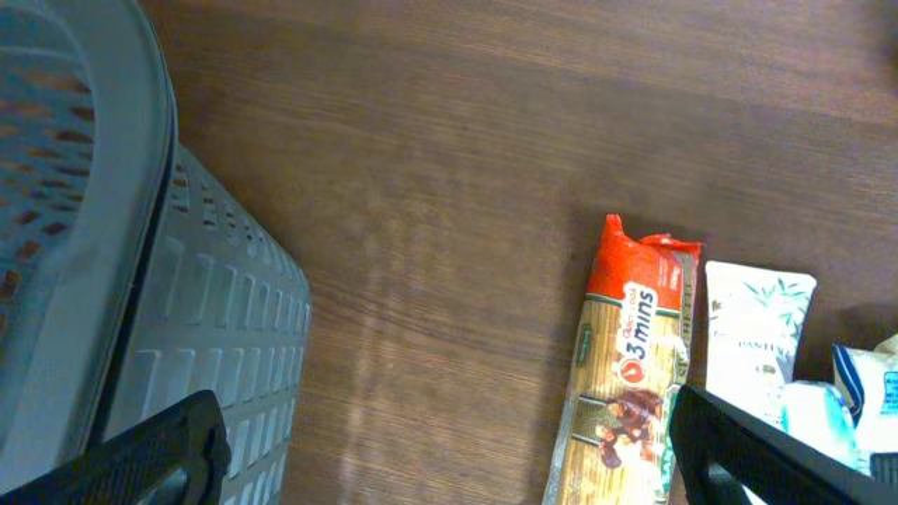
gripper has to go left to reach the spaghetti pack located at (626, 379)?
no
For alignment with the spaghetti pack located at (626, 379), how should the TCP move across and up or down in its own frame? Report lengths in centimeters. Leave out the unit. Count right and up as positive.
[12.6, -15.0]
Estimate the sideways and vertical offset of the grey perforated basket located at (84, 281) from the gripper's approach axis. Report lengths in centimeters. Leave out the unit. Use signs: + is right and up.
[-7.0, 2.9]
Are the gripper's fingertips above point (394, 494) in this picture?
yes
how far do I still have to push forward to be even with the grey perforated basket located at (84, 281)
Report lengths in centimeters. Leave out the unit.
0.6
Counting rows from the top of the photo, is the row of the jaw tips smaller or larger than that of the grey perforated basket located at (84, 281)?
larger
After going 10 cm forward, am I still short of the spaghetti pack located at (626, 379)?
yes
